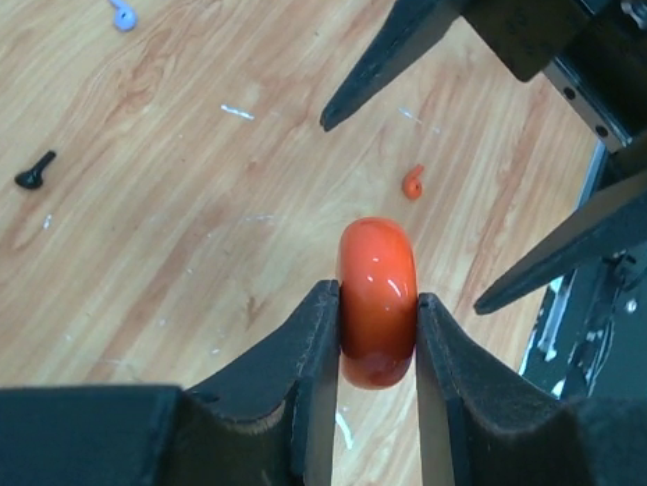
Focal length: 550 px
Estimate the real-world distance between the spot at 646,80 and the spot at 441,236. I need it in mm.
279 mm.
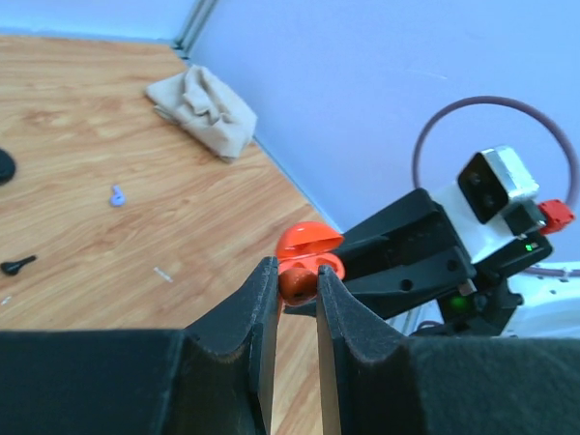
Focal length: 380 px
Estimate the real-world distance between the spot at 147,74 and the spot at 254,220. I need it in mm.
337 mm.
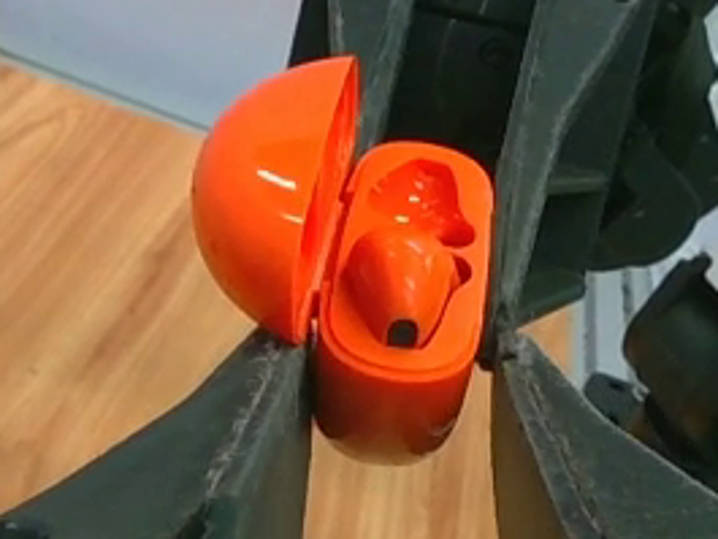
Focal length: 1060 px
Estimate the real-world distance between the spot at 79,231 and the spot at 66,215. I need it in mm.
16 mm.
